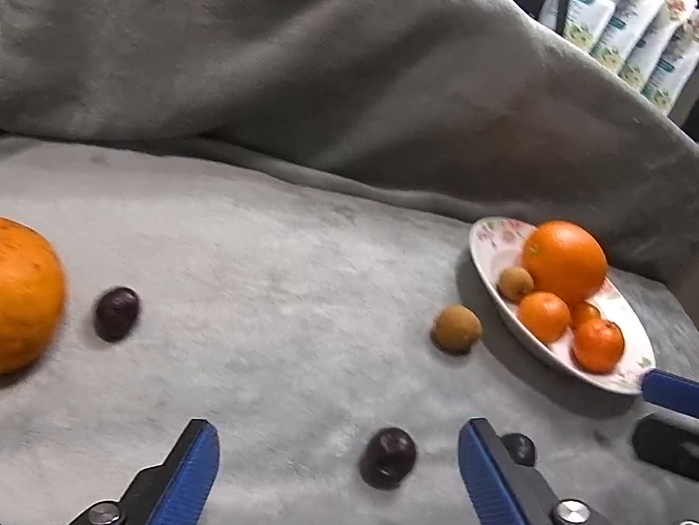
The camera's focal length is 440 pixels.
How about the brown fruit, does it exceed 50 mm across? Return a boolean.
False

